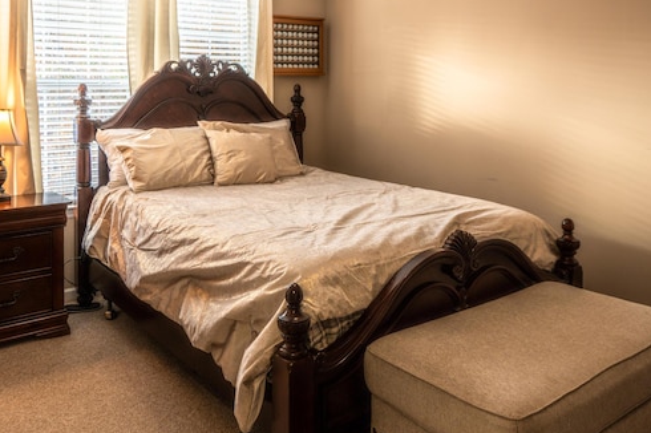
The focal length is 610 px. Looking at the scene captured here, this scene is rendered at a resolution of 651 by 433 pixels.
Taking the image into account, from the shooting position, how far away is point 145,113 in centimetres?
374

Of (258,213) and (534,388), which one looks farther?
(258,213)

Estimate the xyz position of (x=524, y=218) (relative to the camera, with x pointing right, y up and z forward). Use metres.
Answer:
(0.87, -0.01, 2.73)

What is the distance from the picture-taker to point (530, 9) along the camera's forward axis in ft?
11.3

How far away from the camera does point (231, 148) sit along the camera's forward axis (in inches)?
142

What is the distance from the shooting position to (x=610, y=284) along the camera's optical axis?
3.26 metres

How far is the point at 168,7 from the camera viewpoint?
3839mm

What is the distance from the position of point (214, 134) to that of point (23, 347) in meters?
1.57

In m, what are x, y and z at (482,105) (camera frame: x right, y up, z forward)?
(0.95, 0.68, 3.78)

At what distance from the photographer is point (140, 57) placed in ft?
12.5

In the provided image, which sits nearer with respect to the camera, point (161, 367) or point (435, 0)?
point (161, 367)

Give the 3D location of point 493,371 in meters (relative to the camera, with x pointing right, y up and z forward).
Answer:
(0.47, -0.44, 1.77)

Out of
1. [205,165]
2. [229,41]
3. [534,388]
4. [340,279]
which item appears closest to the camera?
[534,388]

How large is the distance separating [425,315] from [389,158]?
7.73 ft

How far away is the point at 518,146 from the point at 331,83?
1756mm

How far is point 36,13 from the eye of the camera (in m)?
3.45

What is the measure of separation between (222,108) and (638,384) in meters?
2.97

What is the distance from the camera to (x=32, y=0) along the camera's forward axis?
3.41 m

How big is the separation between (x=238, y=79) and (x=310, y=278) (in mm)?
2499

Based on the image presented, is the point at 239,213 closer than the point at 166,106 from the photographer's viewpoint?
Yes

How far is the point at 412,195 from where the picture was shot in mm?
3163

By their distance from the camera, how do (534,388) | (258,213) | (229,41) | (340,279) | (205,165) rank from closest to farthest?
(534,388) < (340,279) < (258,213) < (205,165) < (229,41)

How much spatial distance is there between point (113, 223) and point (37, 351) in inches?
29.2
